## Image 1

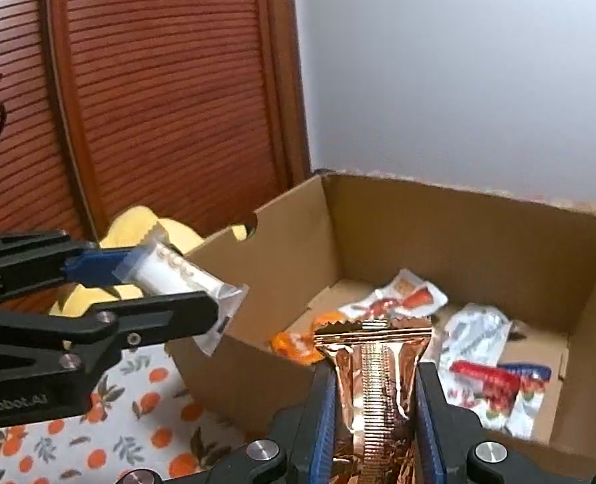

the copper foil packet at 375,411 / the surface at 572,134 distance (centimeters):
203.5
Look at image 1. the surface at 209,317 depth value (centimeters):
17.2
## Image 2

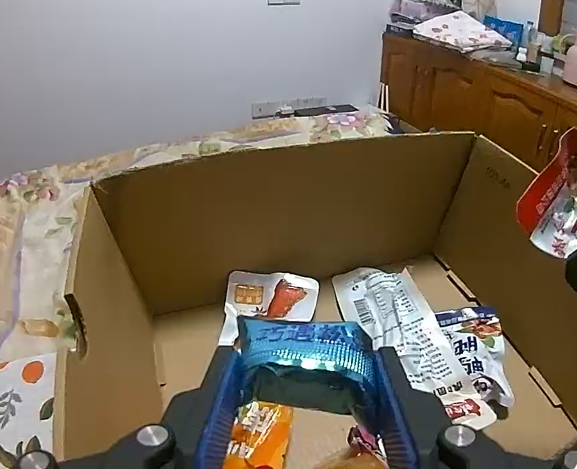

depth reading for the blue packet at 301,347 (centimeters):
11.0
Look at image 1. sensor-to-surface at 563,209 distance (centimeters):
28.6
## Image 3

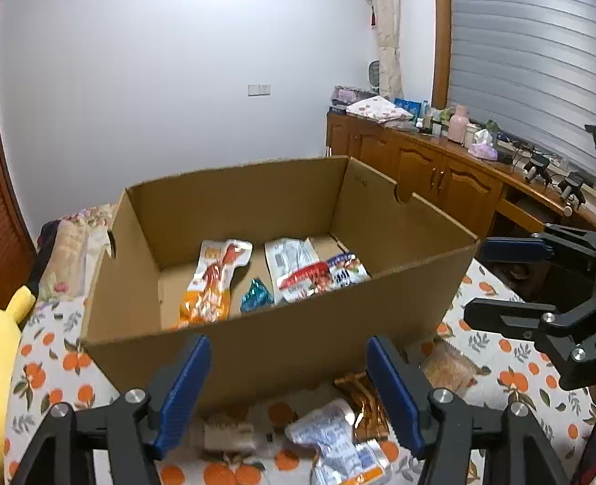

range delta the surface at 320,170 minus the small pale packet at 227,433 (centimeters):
20.9
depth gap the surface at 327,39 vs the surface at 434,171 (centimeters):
40.6
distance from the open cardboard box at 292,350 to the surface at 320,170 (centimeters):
26.7
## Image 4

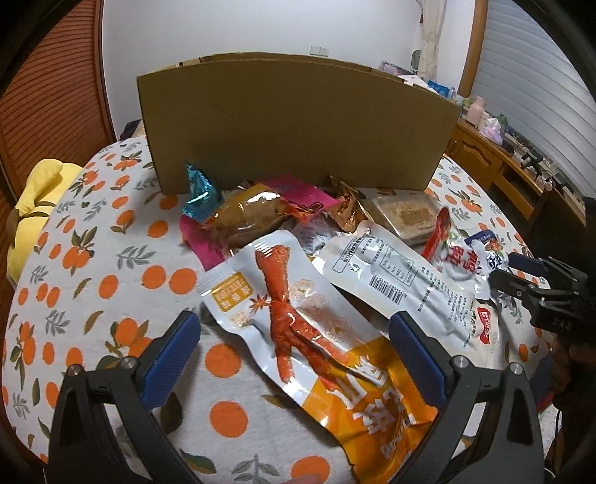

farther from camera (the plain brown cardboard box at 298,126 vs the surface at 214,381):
plain brown cardboard box at 298,126
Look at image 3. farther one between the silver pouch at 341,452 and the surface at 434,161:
surface at 434,161
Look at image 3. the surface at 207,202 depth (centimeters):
34.0
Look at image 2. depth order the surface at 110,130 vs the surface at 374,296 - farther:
surface at 110,130
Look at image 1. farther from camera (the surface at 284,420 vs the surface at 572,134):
surface at 572,134
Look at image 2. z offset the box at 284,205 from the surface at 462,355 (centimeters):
4.0
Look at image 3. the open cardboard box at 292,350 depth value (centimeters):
17.7
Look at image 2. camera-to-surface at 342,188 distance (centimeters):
30.1
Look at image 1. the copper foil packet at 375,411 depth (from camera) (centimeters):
10.1
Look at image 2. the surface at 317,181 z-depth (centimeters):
29.1
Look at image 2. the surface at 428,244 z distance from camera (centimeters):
36.1
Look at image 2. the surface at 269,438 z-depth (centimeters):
21.1
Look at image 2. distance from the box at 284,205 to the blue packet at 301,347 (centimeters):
19.0
